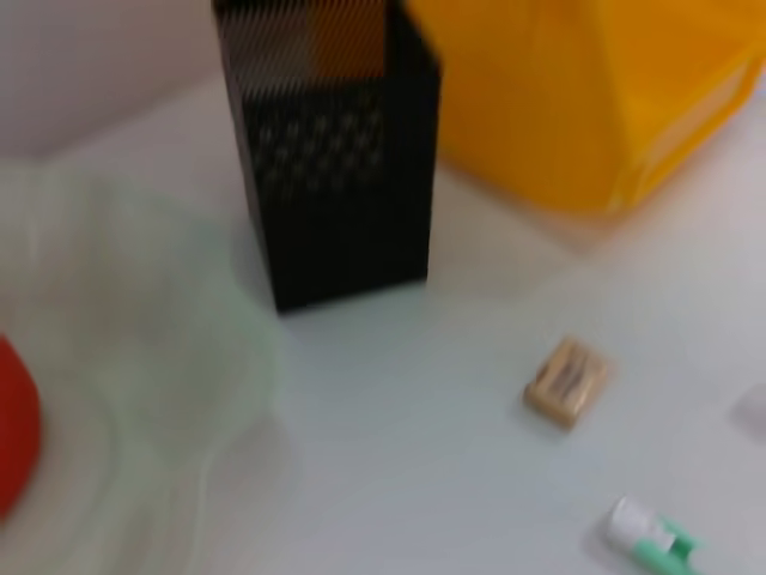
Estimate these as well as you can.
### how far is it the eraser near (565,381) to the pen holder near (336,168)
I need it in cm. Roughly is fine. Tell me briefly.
roughly 12 cm

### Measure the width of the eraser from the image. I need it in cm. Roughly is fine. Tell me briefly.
About 2 cm.

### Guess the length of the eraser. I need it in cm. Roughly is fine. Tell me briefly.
Around 3 cm, longest side.

